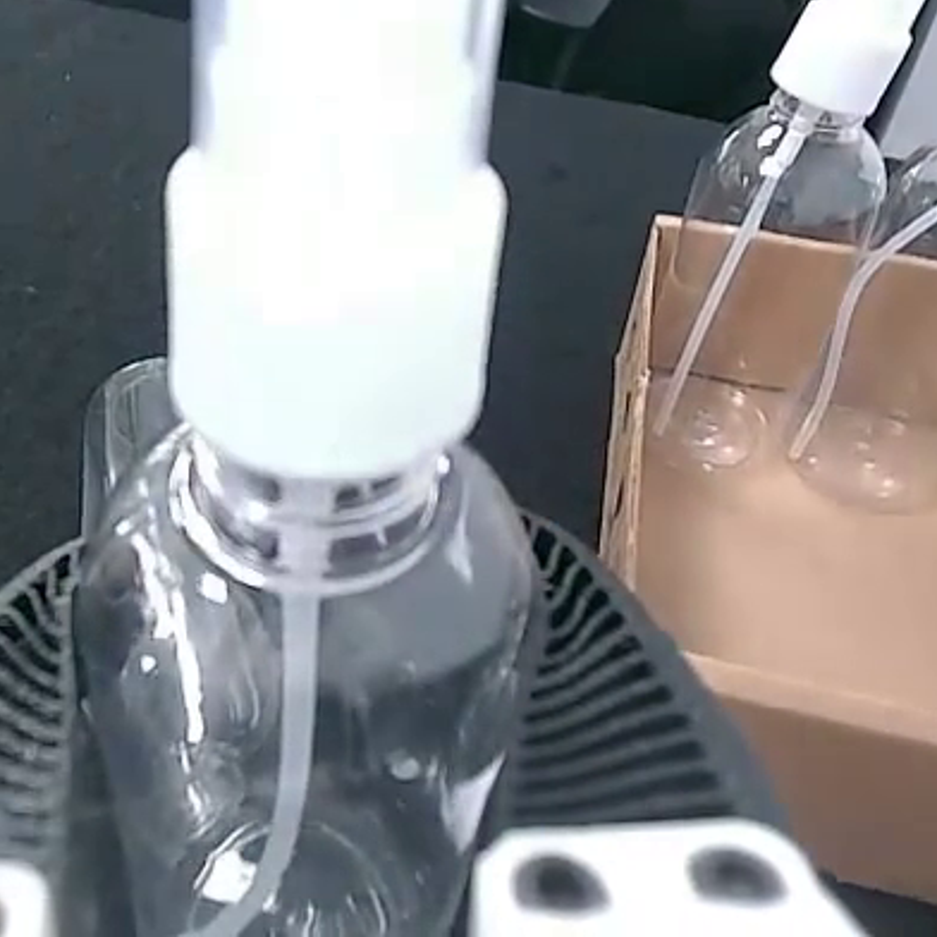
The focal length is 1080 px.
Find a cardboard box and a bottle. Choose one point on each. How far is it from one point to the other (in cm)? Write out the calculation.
Cardboard box: pixel (904, 663), depth ~ 23.7 cm
Bottle: pixel (799, 170), depth ~ 24.2 cm
Difference in the image plane ~ 11.0 cm
Depth difference = 24.2 - 23.7 = 0.5 cm
Total distance = sqrt(difference in the image plane**2 + depth difference**2) = sqrt(11.0**2 + 0.5**2) = 11.0 cm
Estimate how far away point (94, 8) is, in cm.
46.2
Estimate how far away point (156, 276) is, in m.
0.331
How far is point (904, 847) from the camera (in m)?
0.190
